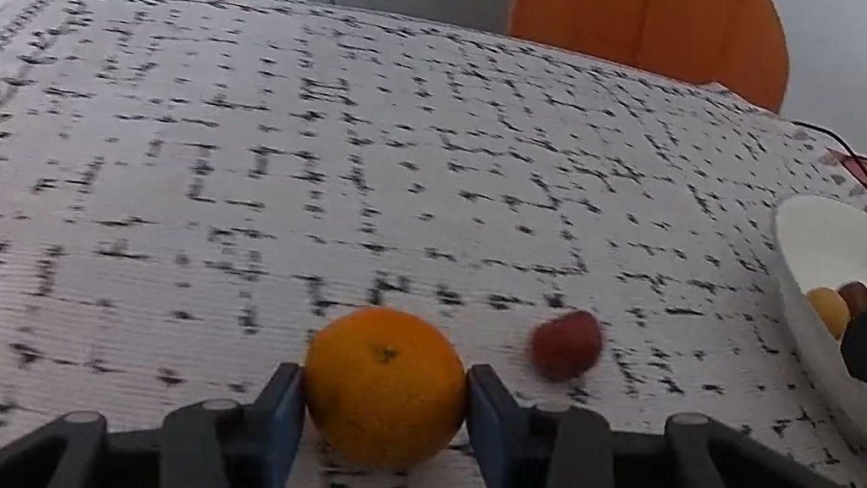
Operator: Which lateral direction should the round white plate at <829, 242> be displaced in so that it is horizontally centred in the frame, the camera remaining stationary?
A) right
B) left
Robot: B)
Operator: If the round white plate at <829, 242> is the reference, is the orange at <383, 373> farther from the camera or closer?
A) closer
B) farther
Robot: A)
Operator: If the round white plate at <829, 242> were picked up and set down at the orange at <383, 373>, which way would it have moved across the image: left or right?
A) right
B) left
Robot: B)
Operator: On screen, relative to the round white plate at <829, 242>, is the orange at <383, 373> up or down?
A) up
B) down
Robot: B)
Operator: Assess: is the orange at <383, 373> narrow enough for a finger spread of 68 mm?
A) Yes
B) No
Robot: A)
